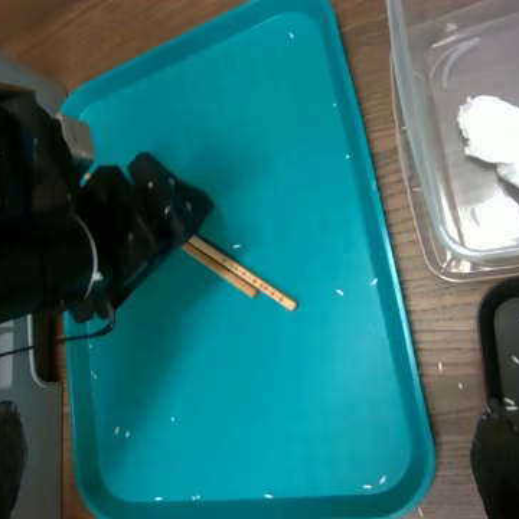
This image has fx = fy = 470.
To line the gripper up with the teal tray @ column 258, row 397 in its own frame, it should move 0.008 m to the right and 0.176 m down.
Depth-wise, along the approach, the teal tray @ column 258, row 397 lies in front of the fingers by 0.211 m.
